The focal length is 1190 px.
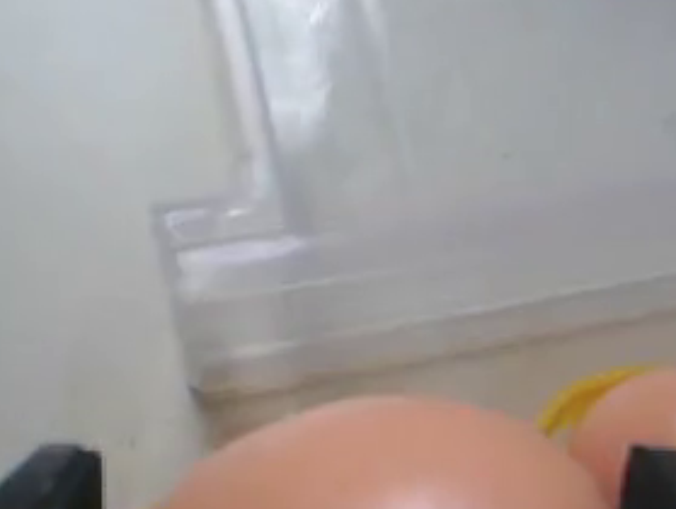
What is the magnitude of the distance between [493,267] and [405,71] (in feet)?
0.184

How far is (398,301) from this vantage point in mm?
285

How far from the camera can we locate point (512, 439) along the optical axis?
0.362ft

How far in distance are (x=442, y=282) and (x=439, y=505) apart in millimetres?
187

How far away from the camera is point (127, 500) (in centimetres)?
26.7

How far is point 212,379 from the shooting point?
276mm

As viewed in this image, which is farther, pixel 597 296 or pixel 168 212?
pixel 597 296

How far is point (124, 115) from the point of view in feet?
0.973

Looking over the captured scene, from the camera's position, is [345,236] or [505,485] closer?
[505,485]

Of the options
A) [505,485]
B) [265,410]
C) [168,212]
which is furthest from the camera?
[265,410]

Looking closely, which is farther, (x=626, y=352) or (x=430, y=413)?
(x=626, y=352)

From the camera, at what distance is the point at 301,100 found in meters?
0.300

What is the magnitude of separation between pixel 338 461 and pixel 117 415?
0.175 metres

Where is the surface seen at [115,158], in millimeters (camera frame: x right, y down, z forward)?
(-54, -23, 293)

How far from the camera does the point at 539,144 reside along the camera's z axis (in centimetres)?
30.0

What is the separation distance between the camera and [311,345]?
0.281 meters

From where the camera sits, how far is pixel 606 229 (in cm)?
29.4

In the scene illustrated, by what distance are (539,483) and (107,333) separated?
0.612 feet

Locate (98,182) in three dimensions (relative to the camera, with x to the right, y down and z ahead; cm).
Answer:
(-5.8, -1.7, 29.0)

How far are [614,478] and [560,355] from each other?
77 millimetres

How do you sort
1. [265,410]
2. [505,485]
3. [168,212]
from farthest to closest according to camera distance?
[265,410]
[168,212]
[505,485]

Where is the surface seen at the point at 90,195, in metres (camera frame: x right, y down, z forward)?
(-0.059, -0.014, 0.289)

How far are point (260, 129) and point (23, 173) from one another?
0.090 metres
